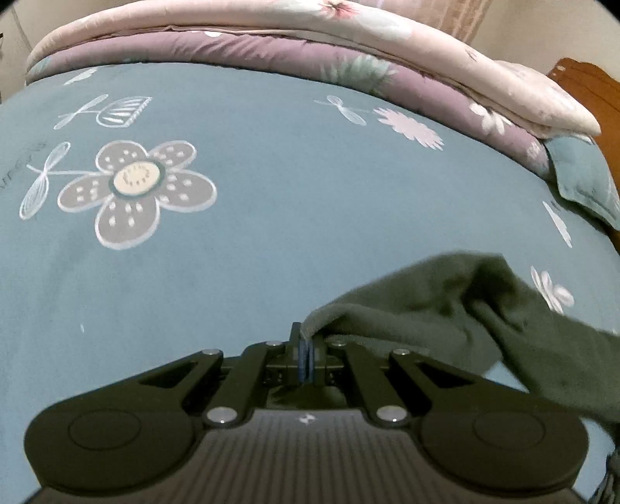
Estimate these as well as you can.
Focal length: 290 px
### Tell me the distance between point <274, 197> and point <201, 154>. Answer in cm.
11.0 cm

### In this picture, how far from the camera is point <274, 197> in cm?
28.0 cm

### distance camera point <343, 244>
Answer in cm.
26.3 cm

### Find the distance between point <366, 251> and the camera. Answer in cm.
26.4 cm

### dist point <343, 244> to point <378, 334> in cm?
10.9 cm

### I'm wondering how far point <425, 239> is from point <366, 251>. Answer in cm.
8.2 cm

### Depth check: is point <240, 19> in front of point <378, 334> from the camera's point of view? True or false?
false

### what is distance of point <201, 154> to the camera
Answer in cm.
30.0 cm

